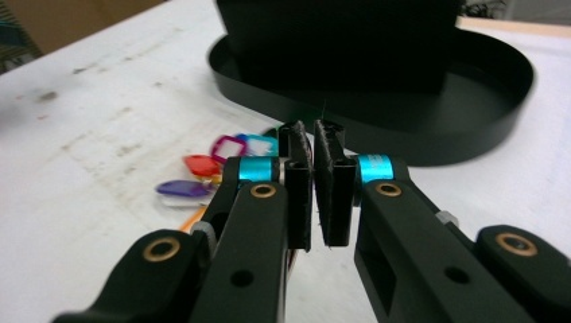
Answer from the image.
Is pixel column 194, row 147 nearer the camera than pixel column 31, row 136, or is it the reverse? Answer in a sentence.
=> Between pixel column 194, row 147 and pixel column 31, row 136, the one closer to the camera is pixel column 194, row 147.
Pixel column 319, row 135 or pixel column 387, row 14, which one's closer? Answer in a sentence.
=> Of pixel column 319, row 135 and pixel column 387, row 14, the one nearer the lens is pixel column 319, row 135.
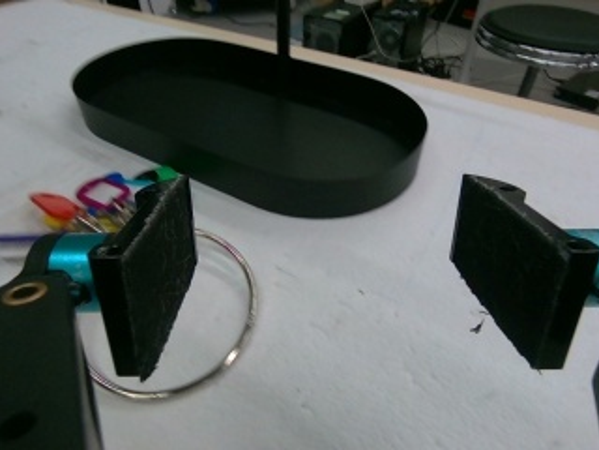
Is pixel column 463, row 107 nearer the camera than pixel column 575, row 415, or is it the reverse? Answer in a sentence.
=> Between pixel column 463, row 107 and pixel column 575, row 415, the one closer to the camera is pixel column 575, row 415.
Pixel column 161, row 409 or pixel column 57, row 291, which one's closer? Answer in a sentence.
=> Of pixel column 161, row 409 and pixel column 57, row 291, the one nearer the lens is pixel column 57, row 291.
